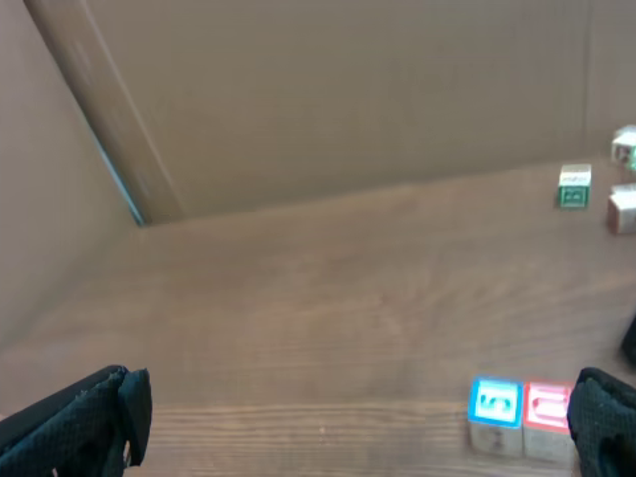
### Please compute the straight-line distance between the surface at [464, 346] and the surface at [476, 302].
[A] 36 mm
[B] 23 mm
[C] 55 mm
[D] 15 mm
[C] 55 mm

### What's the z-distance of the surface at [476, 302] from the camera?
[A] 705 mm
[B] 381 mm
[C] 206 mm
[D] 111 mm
[B] 381 mm

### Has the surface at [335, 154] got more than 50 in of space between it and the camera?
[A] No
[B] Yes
[A] No

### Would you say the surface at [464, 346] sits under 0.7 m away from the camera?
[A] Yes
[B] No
[A] Yes

